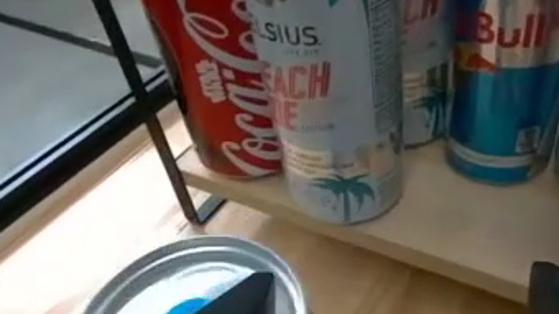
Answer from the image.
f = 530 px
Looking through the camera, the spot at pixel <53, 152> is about 39 centimetres away.
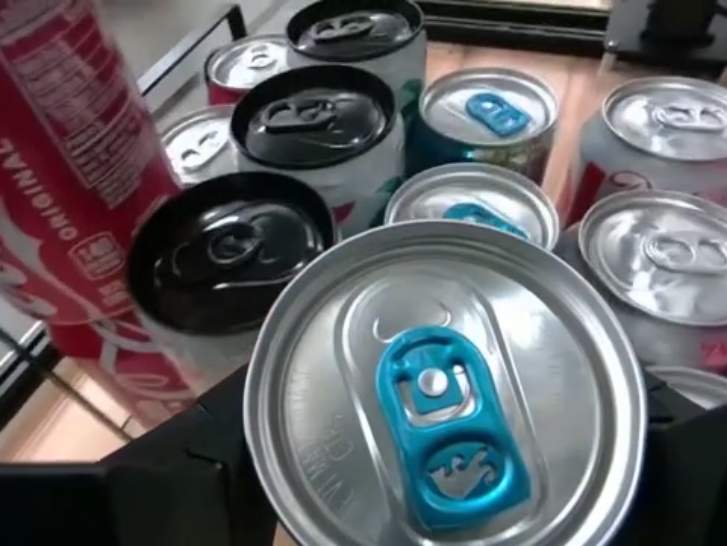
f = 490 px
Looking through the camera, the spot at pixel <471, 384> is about 7 centimetres away.
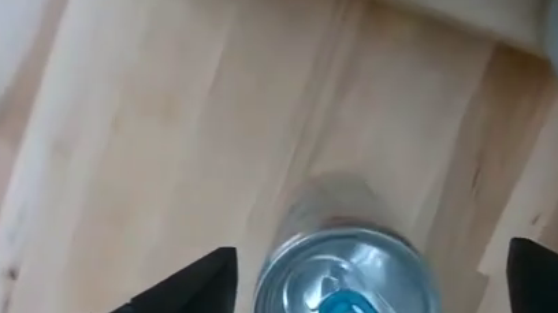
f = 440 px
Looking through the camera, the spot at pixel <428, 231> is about 24 centimetres away.
